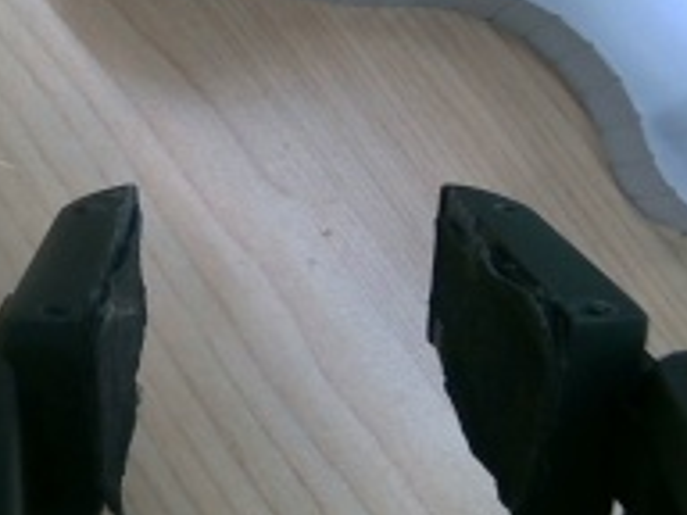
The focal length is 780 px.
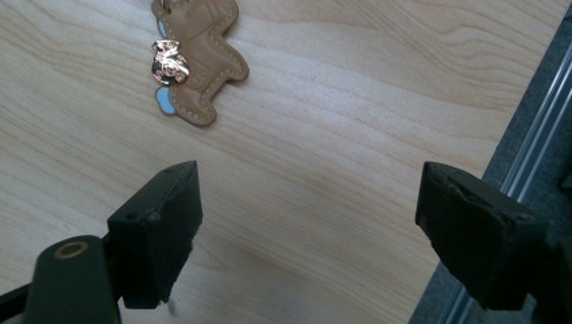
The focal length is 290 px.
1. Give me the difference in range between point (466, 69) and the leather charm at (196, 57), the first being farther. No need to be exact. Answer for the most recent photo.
Roughly 2 cm farther from the camera.
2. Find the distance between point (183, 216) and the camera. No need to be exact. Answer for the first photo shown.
About 18 cm.
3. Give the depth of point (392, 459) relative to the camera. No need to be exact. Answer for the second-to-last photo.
Estimated at 19 cm.
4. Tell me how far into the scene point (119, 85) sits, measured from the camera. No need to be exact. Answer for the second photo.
13 cm.
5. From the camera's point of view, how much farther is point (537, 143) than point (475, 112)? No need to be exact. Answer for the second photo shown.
74 cm behind.
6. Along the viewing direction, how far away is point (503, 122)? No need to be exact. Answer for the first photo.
20 cm, roughly.
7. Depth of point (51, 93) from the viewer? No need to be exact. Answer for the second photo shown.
Approximately 12 cm.
